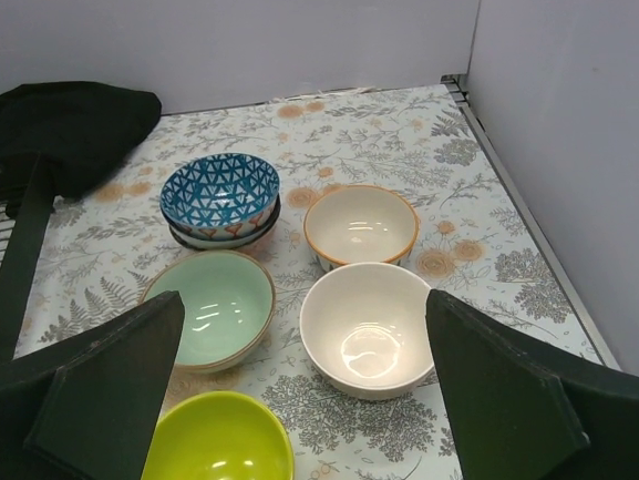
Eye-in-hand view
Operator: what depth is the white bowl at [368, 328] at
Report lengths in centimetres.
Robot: approximately 40.1 cm
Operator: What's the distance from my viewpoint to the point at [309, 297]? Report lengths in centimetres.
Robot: approximately 36.3 cm
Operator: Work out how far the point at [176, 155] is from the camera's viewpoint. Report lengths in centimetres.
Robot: approximately 61.9 cm
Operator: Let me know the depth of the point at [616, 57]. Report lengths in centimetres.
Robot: approximately 38.6 cm
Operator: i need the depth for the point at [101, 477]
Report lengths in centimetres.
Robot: approximately 9.0 cm
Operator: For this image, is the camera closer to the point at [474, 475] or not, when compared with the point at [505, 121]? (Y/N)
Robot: Y
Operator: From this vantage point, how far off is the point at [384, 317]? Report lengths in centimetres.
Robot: approximately 40.1 cm
